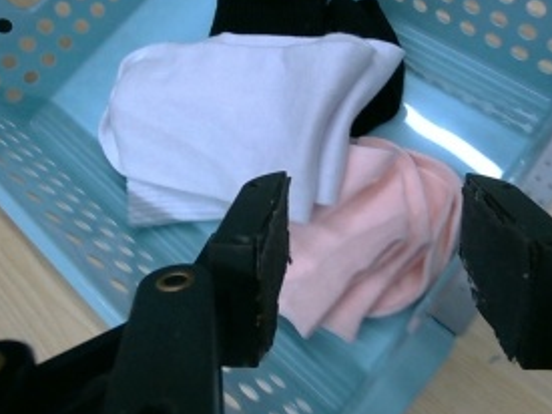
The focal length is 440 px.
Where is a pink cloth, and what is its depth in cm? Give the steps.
Position in the image: (364, 262)
Endpoints: (304, 336), (432, 159)
Apparent span = sqrt((432 - 304)**2 + (336 - 159)**2) = 218 px
True span ~ 10.4 cm
Distance = focal length * true span / apparent span = 440 * 10.4 / 218 = 21.0 cm
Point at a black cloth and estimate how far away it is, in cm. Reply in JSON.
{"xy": [282, 5], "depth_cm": 25.8}
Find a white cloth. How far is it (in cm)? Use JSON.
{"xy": [235, 119], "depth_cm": 21.7}
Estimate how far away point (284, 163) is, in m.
0.207
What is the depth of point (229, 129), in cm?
21.8
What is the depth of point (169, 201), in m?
0.230
